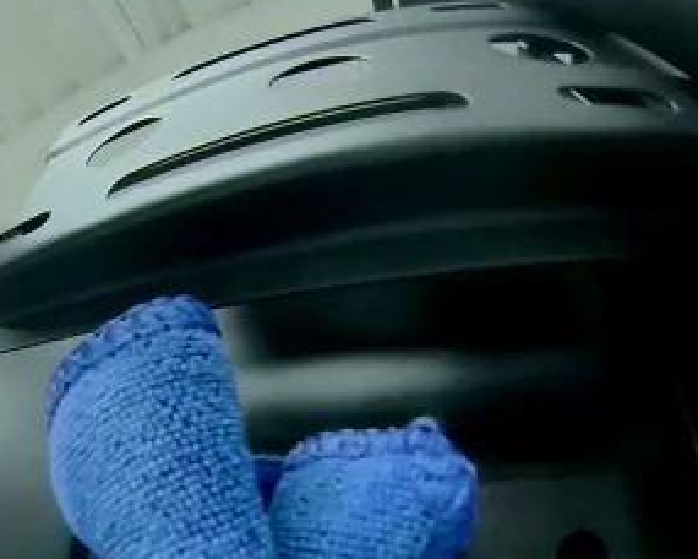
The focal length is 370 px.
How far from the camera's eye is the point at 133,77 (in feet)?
4.040

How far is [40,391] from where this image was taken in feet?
0.492

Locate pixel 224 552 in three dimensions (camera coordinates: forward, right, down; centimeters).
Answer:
(4.1, -1.6, 3.9)

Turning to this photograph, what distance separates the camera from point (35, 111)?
4.105 ft

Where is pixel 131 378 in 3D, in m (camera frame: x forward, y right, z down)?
(0.048, -0.033, 0.014)

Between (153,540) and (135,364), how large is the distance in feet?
0.092

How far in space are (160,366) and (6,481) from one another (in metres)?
0.173

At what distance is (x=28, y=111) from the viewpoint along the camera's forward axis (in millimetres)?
1239

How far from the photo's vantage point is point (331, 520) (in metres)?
0.059

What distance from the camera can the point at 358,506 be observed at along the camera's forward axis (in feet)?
0.200

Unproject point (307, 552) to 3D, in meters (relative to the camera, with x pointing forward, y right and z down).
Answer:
(0.055, -0.004, 0.048)

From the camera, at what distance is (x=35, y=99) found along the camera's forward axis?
1.220 metres

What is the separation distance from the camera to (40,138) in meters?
1.262

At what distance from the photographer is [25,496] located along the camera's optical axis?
0.106 meters
